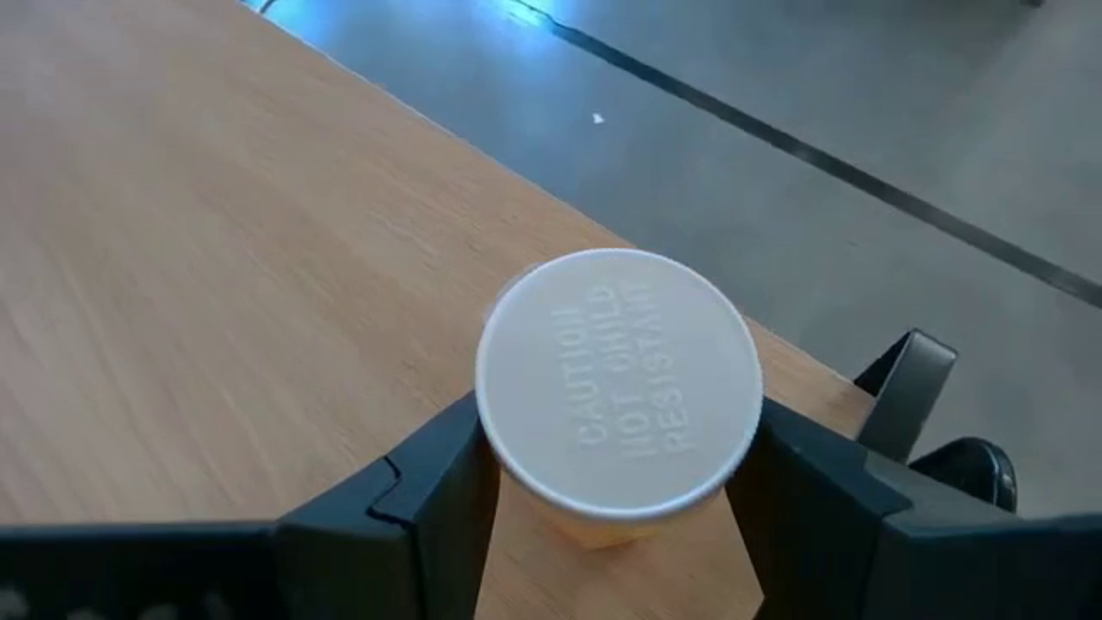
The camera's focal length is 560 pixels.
grip width for the orange bottle: 4 cm
